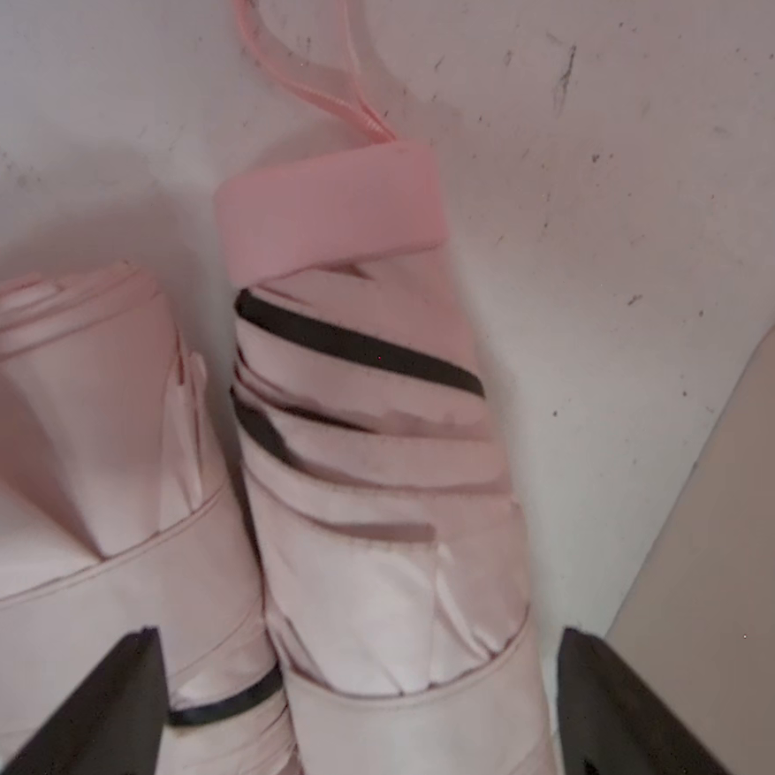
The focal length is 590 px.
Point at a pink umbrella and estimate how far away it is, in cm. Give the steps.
Location: (373, 455)
Endpoints: (237, 413), (478, 376)
Size in the image = sqrt((478 - 237)^2 + (413 - 376)^2) = 244 px
Real size ≈ 5.7 cm
Distance = focal length * real size / size in the image = 590 * 5.7 / 244 = 13.8 cm
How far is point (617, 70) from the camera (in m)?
0.165
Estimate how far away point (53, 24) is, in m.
0.144
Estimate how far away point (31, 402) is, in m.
0.113
